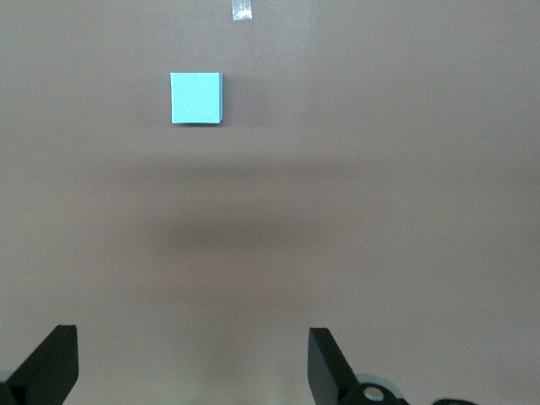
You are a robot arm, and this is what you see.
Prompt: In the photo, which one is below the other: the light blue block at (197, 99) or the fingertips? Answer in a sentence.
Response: In the photo, the fingertips are below the light blue block at (197, 99).

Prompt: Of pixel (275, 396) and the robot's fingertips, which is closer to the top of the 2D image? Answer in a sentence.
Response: The robot's fingertips are nearer the top of the 2D image than pixel (275, 396).

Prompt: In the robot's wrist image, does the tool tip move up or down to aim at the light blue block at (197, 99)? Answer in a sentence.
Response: Pointing the TCP at the light blue block at (197, 99) means moving it in the image up.

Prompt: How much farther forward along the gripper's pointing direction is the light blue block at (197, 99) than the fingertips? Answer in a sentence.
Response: The light blue block at (197, 99) lies ahead of the gripper tips, along the gripper axis, by 12.9 in.

